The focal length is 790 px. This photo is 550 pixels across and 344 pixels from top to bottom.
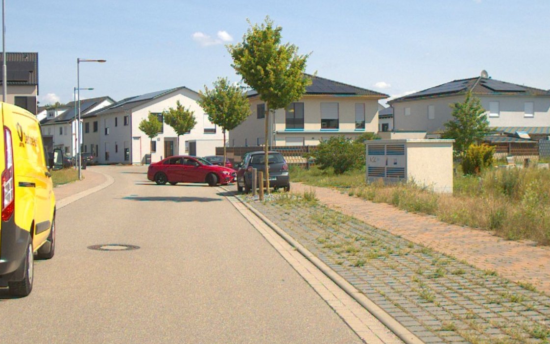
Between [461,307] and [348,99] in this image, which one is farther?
[348,99]

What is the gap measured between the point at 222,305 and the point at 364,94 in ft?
198

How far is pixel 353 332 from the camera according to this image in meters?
6.99

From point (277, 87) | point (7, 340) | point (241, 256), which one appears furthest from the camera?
point (277, 87)

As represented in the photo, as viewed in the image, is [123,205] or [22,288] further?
[123,205]

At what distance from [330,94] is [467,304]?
58.9m

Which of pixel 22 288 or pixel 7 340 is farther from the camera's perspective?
pixel 22 288

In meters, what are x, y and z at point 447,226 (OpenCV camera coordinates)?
(3.26, 0.98, 15.24)

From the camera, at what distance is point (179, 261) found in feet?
36.7

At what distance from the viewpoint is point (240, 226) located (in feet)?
54.7

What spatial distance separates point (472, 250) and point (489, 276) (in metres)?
2.30

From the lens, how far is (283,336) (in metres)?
6.85

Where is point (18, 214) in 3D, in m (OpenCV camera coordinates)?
(-2.53, 0.41, 7.66)

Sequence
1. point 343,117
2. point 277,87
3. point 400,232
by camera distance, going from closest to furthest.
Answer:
point 400,232 → point 277,87 → point 343,117

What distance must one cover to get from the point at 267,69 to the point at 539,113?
53496mm

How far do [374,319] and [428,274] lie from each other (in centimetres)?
253

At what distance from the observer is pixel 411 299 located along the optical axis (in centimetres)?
850

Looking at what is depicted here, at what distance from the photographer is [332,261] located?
11138 millimetres

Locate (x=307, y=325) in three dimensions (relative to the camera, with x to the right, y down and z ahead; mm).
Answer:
(293, 1325, 7234)

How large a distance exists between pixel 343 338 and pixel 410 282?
294cm

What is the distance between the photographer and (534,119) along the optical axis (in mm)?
72379

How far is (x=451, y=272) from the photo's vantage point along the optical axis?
32.8 ft

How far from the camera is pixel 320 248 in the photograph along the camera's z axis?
41.7ft
